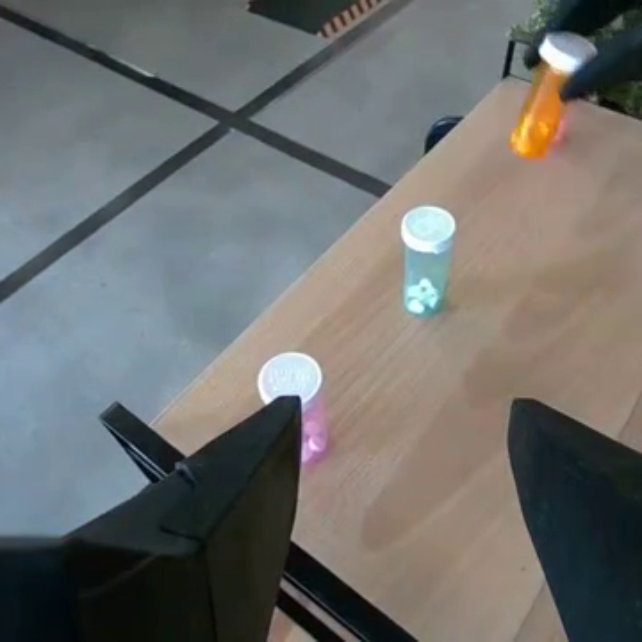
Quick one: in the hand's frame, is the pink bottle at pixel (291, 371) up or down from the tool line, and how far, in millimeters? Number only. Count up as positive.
-43
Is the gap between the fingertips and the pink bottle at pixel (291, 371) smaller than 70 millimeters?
No
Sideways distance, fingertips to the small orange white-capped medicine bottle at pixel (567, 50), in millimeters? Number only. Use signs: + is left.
-91
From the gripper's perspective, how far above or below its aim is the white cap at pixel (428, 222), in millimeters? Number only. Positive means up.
6
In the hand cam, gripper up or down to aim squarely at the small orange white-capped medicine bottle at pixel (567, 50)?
up
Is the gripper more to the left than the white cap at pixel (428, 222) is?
Yes
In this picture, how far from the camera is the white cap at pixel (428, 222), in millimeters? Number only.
289
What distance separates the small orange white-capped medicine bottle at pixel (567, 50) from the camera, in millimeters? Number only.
285
